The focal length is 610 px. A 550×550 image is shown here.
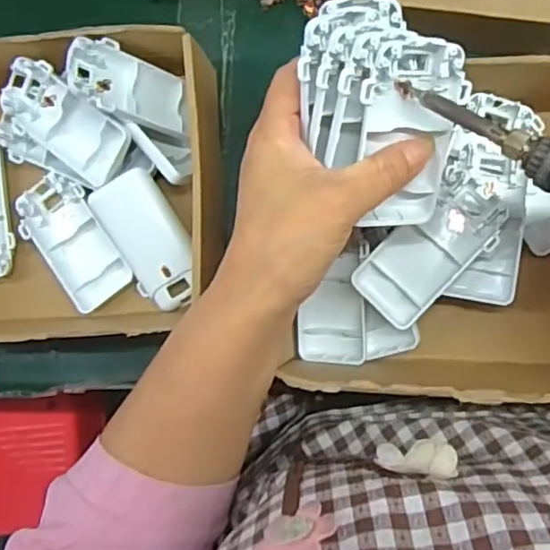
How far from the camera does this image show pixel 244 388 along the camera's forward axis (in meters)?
0.324

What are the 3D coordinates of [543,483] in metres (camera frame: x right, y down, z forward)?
(0.126, 0.095, 0.290)

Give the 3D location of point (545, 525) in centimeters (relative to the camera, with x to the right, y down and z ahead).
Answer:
(11.3, 10.2, 25.9)

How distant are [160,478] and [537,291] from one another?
247 millimetres

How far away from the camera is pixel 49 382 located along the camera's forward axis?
1.464 feet

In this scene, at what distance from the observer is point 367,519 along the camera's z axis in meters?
0.275

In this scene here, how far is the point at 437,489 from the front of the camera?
286 millimetres

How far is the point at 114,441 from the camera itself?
345 millimetres

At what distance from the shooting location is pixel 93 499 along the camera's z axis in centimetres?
33.8

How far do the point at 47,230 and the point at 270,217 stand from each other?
0.706 feet

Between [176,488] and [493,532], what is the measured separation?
16.0cm

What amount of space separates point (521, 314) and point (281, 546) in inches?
8.38

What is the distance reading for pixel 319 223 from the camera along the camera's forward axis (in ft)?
0.897

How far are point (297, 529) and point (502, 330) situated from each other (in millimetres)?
192

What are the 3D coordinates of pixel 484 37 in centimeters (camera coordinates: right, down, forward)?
(14.0, -15.9, 38.6)

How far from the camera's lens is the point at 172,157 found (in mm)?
389

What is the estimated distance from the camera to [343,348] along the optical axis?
39.0 centimetres

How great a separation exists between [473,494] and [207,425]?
133 millimetres
